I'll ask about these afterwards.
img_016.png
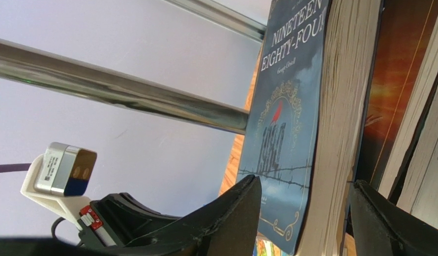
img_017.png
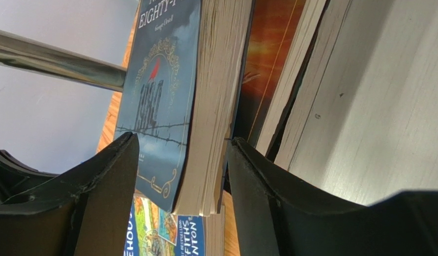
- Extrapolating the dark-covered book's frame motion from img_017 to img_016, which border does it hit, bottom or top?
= bottom
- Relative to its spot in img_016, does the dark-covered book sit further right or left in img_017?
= left
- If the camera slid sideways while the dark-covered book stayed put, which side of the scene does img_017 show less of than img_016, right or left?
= left
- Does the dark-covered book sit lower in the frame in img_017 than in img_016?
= no
